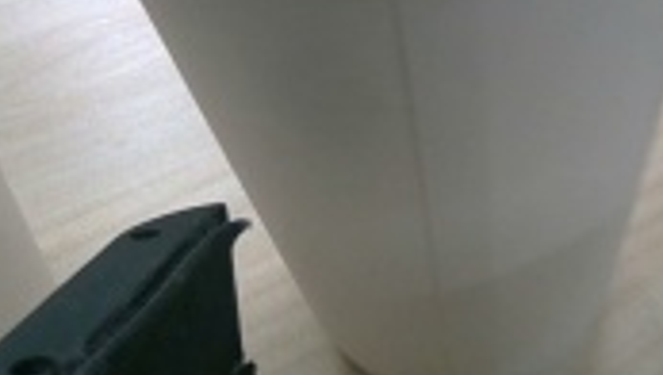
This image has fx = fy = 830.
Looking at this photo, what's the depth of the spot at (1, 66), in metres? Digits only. 0.26
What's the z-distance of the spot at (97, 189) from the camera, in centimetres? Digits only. 21
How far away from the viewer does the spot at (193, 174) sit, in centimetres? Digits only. 21
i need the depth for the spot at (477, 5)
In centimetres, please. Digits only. 8
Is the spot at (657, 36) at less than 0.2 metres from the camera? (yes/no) Yes.
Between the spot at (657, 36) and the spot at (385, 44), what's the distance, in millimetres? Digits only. 34
